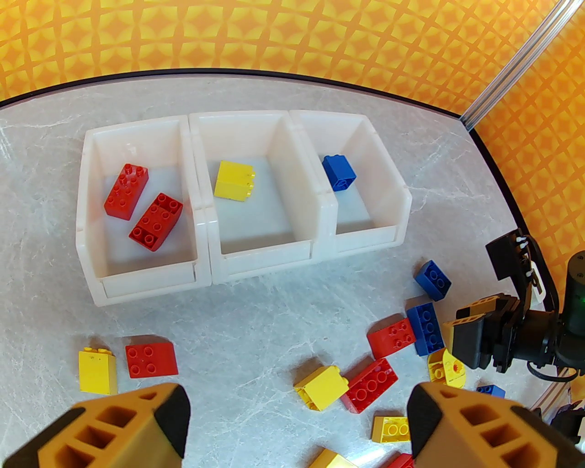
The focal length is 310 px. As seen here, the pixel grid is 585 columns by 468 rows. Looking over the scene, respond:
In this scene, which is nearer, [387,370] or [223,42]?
[387,370]

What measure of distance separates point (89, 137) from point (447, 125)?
0.730 meters

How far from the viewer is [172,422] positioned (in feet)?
0.246

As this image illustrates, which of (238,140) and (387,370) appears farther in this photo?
(238,140)

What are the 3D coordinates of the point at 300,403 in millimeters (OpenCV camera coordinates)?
(10, 163, 287)

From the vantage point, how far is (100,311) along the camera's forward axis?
0.866ft

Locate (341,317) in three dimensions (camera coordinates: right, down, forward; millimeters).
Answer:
(58, 82, 341)

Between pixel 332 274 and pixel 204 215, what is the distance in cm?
17.2

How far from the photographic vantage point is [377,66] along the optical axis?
545mm

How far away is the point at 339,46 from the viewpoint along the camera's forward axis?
488mm

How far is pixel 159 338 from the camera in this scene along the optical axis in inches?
10.79

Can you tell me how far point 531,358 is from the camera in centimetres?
22.2

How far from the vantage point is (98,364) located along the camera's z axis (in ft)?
0.711

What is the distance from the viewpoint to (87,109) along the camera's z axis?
360 millimetres

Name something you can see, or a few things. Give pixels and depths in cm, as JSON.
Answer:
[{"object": "bins", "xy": [265, 258], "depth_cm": 30.0}]

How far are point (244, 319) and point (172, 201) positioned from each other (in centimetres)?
14.8

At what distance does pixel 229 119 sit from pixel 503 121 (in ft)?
2.423

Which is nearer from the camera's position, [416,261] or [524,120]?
[416,261]
